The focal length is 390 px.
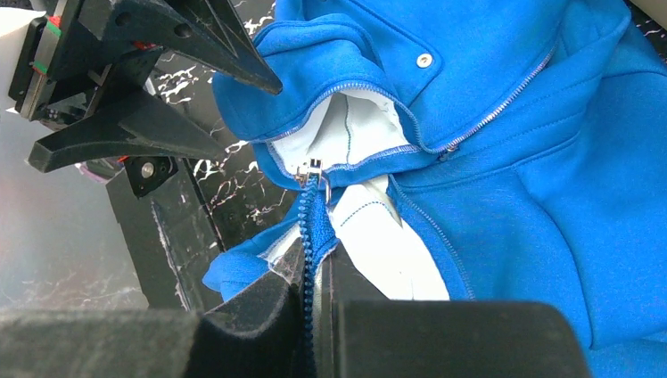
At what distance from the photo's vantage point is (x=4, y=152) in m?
0.645

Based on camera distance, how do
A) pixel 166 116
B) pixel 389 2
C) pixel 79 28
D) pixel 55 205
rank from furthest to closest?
1. pixel 55 205
2. pixel 389 2
3. pixel 166 116
4. pixel 79 28

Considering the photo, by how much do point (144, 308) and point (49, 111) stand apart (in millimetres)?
302

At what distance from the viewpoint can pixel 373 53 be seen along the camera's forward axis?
320 mm

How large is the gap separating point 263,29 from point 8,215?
574 millimetres

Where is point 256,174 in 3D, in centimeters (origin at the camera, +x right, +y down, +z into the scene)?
(-8.8, -1.7, 44.1)

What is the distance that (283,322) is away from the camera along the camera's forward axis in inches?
2.81

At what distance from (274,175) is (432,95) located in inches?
6.22

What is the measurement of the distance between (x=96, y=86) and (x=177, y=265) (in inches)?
10.64

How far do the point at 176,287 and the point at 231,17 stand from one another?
1.059 ft

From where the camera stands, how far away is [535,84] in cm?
30.0

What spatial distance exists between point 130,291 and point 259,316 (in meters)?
0.477

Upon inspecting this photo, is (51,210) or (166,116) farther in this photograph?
(51,210)

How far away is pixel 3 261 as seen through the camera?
585mm

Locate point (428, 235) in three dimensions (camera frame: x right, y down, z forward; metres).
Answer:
(0.075, 0.037, 0.302)

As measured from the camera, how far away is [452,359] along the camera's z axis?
31mm

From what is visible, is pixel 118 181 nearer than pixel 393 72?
No

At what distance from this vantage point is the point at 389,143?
336 mm

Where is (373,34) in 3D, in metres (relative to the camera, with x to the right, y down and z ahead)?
(0.036, -0.141, 0.357)

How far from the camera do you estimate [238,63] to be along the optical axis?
0.775ft

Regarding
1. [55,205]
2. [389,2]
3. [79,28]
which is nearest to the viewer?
[79,28]

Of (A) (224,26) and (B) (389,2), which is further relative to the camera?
(B) (389,2)

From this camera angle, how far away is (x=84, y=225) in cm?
53.2
